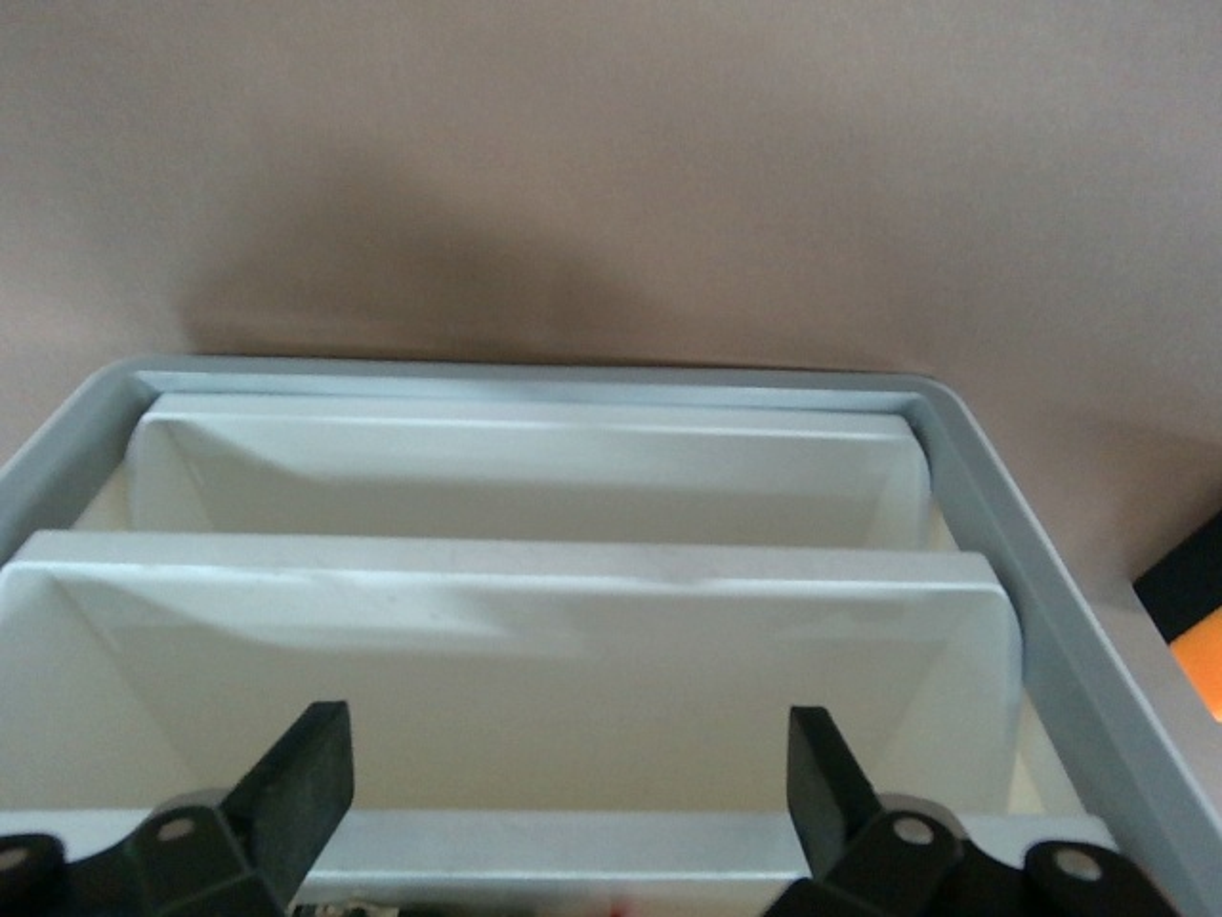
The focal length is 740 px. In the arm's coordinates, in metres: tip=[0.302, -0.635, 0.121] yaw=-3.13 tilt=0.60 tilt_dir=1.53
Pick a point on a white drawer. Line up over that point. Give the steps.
White drawer: pixel (516, 650)
Spot straight below the gripper: (570, 746)
Offset right in the picture ≈ -0.018 m
Offset up in the picture ≈ -0.016 m (measured parallel to the ground, though from here the point appears above the landing spot)
Picture right, in the arm's axes = (cos(yaw), sin(yaw)) = (cos(-3.13), sin(-3.13)) = (-1.000, -0.012)
Picture up, in the arm's axes = (-sin(yaw), cos(yaw)) = (0.012, -1.000)
Move = offset right × picture right + offset up × picture up = -0.018 × (-1.000, -0.012) + (-0.016) × (0.012, -1.000) = (0.018, 0.016) m
Goal = tip + move = (0.302, -0.635) + (0.018, 0.016) = (0.320, -0.619) m
Distance to move = √(0.018² + 0.016²) = 0.024 m
Lined up before the move (within 0.02 m)? 0.024 ≥ 0.02, so no
